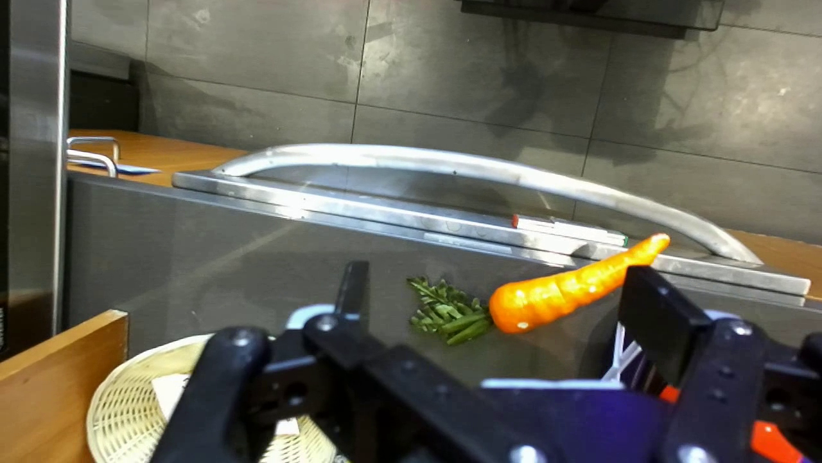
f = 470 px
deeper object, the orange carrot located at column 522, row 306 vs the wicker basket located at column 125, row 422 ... wicker basket
